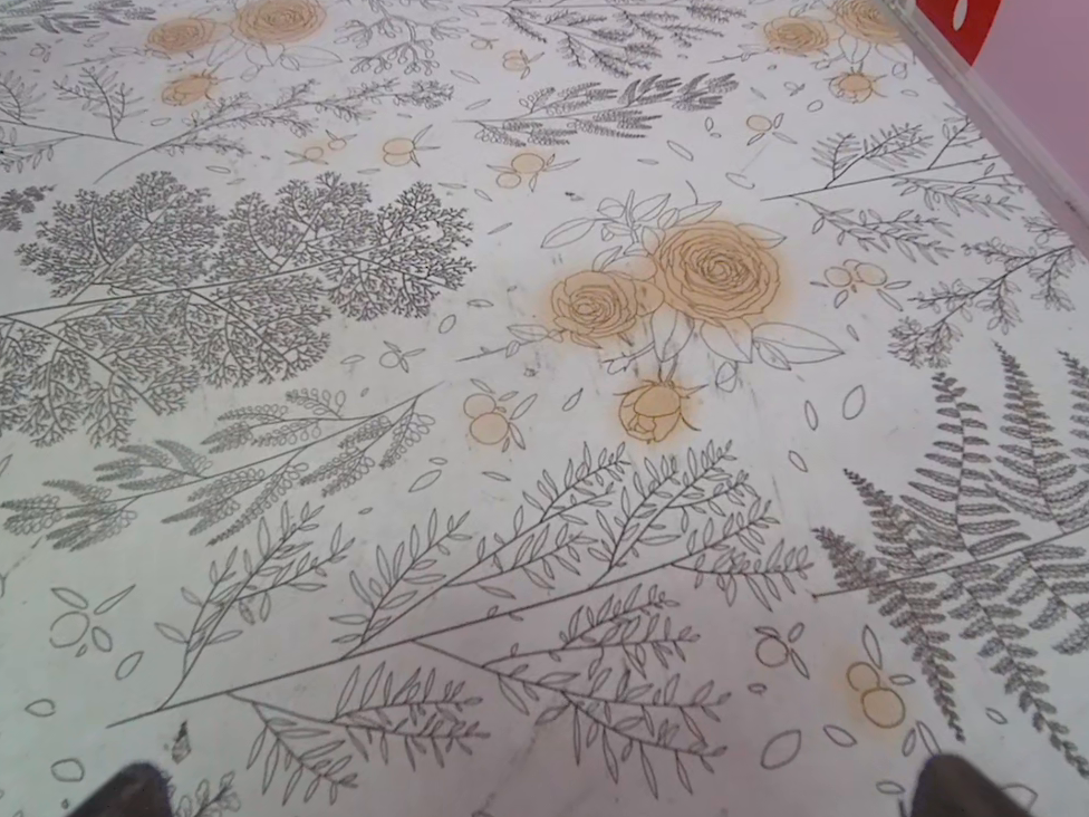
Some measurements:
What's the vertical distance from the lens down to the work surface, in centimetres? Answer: about 17.0 centimeters
